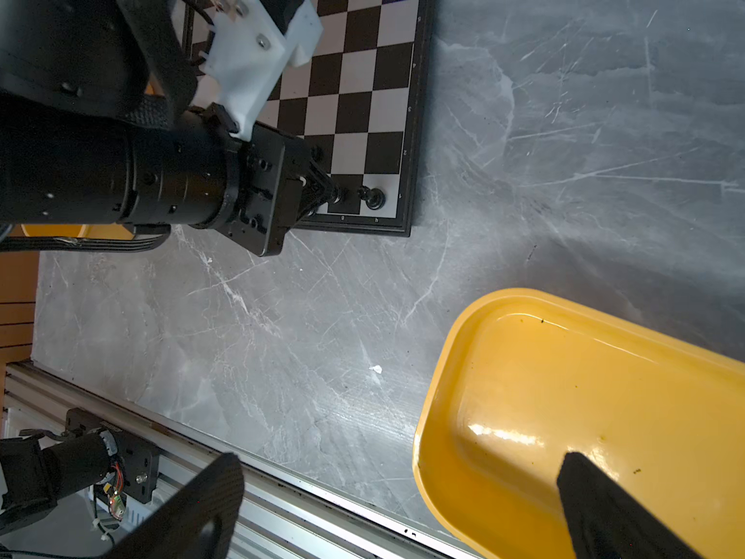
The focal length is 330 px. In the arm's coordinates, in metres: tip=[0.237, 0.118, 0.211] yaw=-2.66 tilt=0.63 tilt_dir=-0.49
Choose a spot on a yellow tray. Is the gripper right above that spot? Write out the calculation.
Yellow tray: at (742, 454)
Going straight down, the gripper lands at: (484, 354)
Error right in the picture: about 0.165 m
Error up in the picture: about -0.052 m
Picture right, in the arm's axes = (cos(yaw), sin(yaw)) = (cos(-2.66), sin(-2.66)) = (-0.886, -0.463)
Picture up, in the arm's axes = (-sin(yaw), cos(yaw)) = (0.463, -0.886)
Move = error right * picture right + error up * picture up = 0.165 * (-0.886, -0.463) + (-0.052) * (0.463, -0.886) = (-0.170, -0.030) m
New position = tip + move = (0.237, 0.118) + (-0.170, -0.030) = (0.067, 0.088) m
Length of the move = sqrt((-0.170)^2 + (-0.030)^2) = 0.173 m
Lined up (within 0.02 m)? 0.173 >= 0.02, so no
